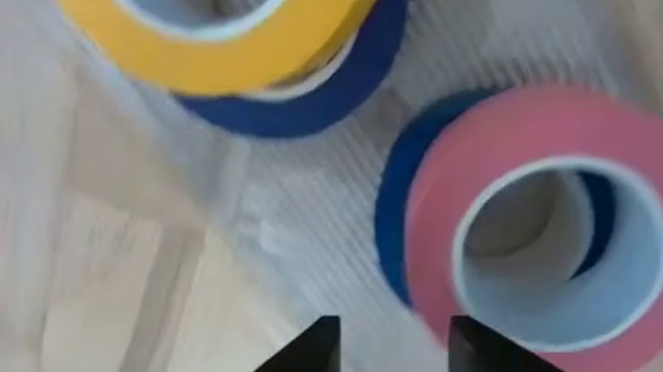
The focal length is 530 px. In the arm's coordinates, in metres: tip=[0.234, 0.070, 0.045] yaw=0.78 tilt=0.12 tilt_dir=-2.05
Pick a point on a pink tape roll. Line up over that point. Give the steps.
Pink tape roll: pixel (602, 320)
Spot straight below the gripper: (397, 253)
Offset right in the image ≈ 0.047 m
Offset up in the image ≈ -0.001 m
Image right, in the arm's axes = (cos(yaw), sin(yaw)) = (cos(0.78), sin(0.78)) = (0.711, 0.703)
Image up, in the arm's axes = (-sin(yaw), cos(yaw)) = (-0.703, 0.711)
Move = offset right · image right + offset up · image up = 0.047 · (0.711, 0.703) + (-0.001) · (-0.703, 0.711) = (0.034, 0.032) m
New position = tip + move = (0.234, 0.070) + (0.034, 0.032) = (0.268, 0.102) m
Length of the move = √(0.034² + 0.032²) = 0.047 m
Already lined up (within 0.02 m)? 0.047 ≥ 0.02, so no
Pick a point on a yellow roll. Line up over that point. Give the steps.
Yellow roll: pixel (135, 5)
Spot straight below the gripper: (397, 253)
Offset right in the image ≈ -0.047 m
Offset up in the image ≈ 0.063 m
Image right, in the arm's axes = (cos(yaw), sin(yaw)) = (cos(0.78), sin(0.78)) = (0.711, 0.703)
Image up, in the arm's axes = (-sin(yaw), cos(yaw)) = (-0.703, 0.711)
Move = offset right · image right + offset up · image up = -0.047 · (0.711, 0.703) + 0.063 · (-0.703, 0.711) = (-0.078, 0.012) m
New position = tip + move = (0.234, 0.070) + (-0.078, 0.012) = (0.156, 0.082) m
Length of the move = √((-0.078)² + 0.012²) = 0.079 m
Already lined up (within 0.02 m)? 0.079 ≥ 0.02, so no
